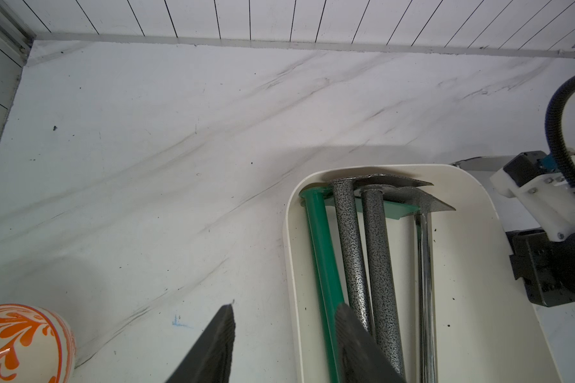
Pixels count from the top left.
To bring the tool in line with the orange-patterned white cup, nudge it left.
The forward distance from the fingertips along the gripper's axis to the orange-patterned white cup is 4.2 cm.
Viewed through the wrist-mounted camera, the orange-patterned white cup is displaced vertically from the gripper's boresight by 11.3 cm down.
